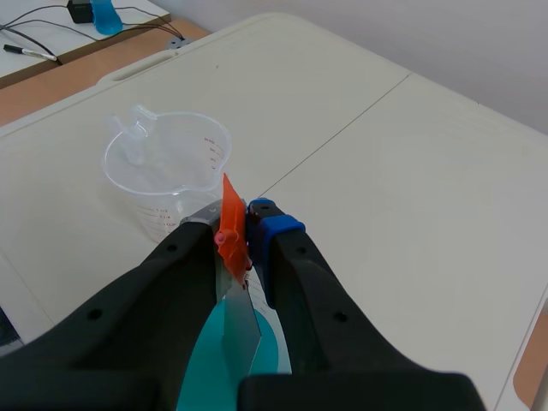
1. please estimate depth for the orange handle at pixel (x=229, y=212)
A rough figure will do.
11cm
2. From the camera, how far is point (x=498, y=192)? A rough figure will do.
36cm
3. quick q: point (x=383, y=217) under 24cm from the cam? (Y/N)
N
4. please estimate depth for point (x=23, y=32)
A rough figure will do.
85cm
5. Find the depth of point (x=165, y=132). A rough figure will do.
28cm
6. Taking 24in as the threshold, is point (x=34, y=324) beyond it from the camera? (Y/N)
N
